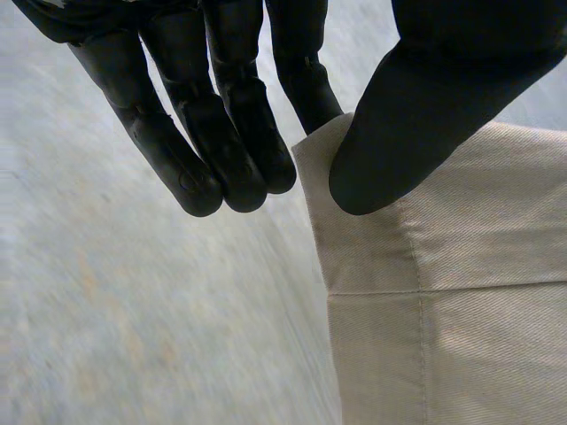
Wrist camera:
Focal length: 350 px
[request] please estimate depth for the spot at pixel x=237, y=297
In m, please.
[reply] 0.610m.
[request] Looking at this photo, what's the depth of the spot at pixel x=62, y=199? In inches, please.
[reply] 23.8in.
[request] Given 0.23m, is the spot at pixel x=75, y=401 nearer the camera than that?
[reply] No.
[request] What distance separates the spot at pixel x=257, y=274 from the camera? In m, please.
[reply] 0.623m.
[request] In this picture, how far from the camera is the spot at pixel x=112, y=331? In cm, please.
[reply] 57.3cm.
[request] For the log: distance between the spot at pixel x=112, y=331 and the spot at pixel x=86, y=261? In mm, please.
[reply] 126mm.
